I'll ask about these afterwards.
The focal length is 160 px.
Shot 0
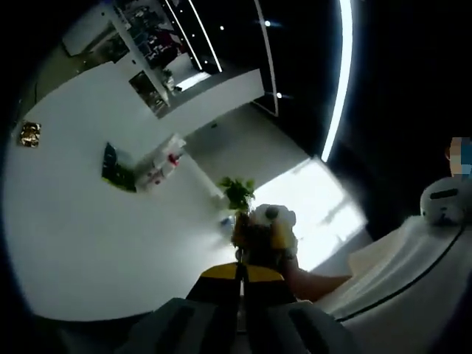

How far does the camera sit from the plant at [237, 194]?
130.1 centimetres.

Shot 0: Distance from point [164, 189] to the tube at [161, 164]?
18.6 centimetres.

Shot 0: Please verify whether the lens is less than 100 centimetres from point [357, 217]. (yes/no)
No.

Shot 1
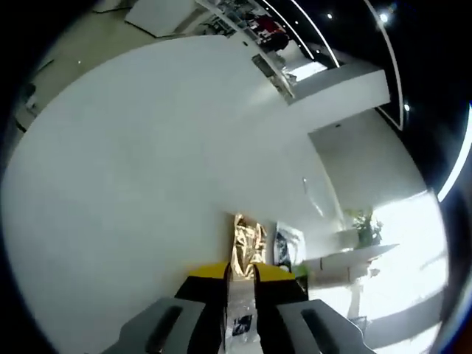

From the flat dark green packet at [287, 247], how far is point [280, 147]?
21.9 centimetres.

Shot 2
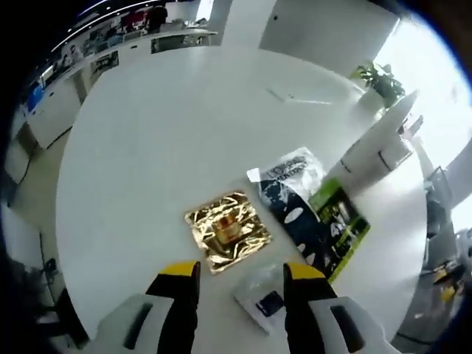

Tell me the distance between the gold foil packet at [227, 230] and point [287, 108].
25.9 centimetres.

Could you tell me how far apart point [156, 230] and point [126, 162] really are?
9.8 centimetres.

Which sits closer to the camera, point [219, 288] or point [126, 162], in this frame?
Point [219, 288].

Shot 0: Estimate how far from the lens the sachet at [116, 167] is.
31.1 centimetres.

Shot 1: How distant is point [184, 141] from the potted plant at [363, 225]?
119.5 centimetres.

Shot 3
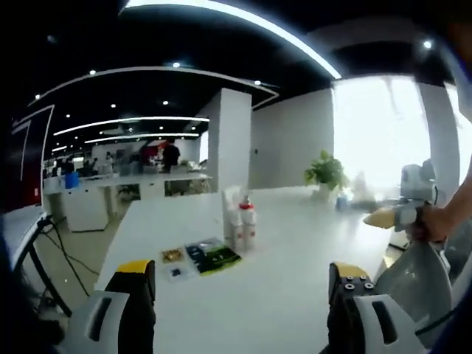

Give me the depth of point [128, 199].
355.6 centimetres.

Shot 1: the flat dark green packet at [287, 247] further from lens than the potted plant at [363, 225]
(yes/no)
No.

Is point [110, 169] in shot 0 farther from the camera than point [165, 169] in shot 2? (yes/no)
Yes.

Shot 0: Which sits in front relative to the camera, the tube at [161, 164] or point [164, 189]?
The tube at [161, 164].

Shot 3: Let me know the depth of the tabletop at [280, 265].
36.2 centimetres.

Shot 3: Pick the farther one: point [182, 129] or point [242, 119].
Point [182, 129].

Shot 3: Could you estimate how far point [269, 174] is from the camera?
344.2 centimetres.

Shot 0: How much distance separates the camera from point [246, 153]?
307.4 centimetres.

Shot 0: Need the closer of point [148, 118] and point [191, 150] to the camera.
Point [148, 118].

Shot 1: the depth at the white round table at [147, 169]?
9.6 centimetres.

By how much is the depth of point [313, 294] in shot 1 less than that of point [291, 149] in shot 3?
264.3 centimetres.

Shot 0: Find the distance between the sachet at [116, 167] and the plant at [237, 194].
103.5 centimetres.

